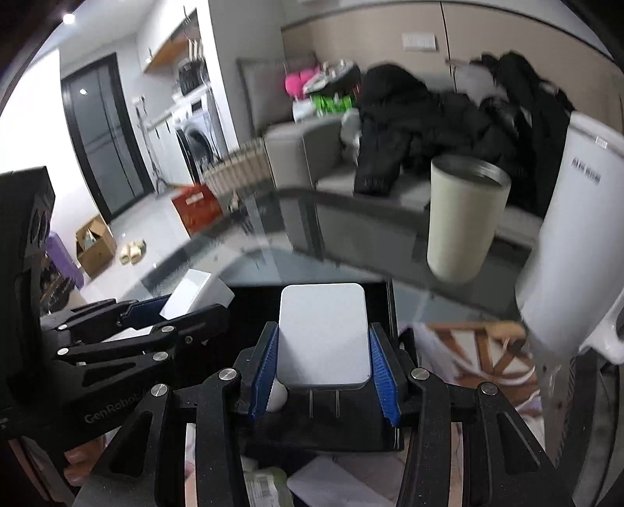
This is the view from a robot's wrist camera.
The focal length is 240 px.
Is point (312, 197) farther from the camera than point (330, 454), or is it the other way around?
point (312, 197)
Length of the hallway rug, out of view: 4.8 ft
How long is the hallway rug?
4.8 ft
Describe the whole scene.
A black robotic gripper holds a flat white square object over a black tray on a glass table. A cream cup and a white kettle-like container stand on the table, with a grey sofa piled with dark jackets behind it. To the left, a hallway leads past a kitchen area to a dark door.
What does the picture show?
A gripper holds a flat white square object above a glass table in a lived-in home.
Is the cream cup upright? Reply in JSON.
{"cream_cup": "upright"}
Depth-wise, which is further back, the flat white charger seen at (323, 334) or point (147, 373)?
the flat white charger seen at (323, 334)
